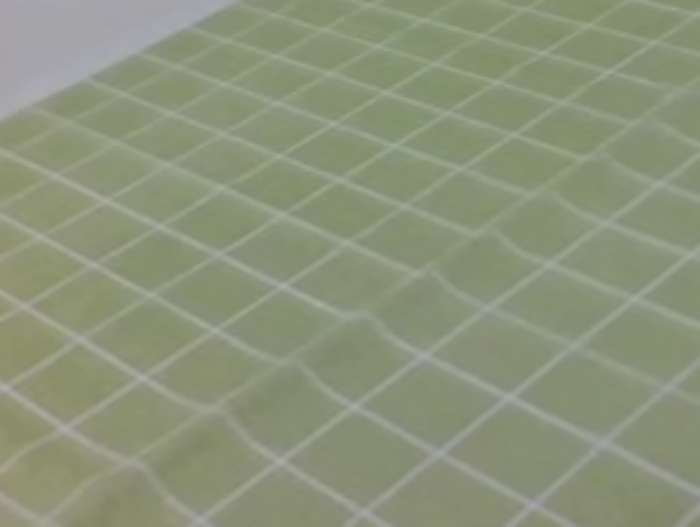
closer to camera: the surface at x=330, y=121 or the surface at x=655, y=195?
The surface at x=655, y=195, by the look of it.
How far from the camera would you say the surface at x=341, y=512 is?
Approximately 55.9 cm.
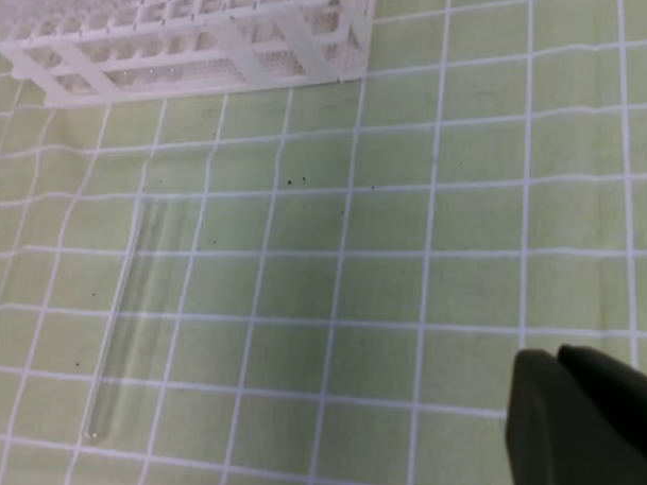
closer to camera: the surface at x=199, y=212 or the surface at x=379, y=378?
The surface at x=379, y=378, by the look of it.
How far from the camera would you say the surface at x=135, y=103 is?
Approximately 45.2 cm.
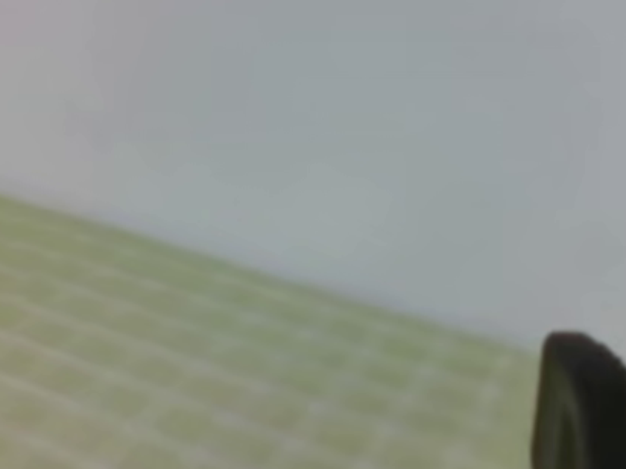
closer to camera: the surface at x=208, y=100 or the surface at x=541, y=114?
The surface at x=541, y=114, by the look of it.
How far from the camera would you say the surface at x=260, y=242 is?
Approximately 77.4 cm.
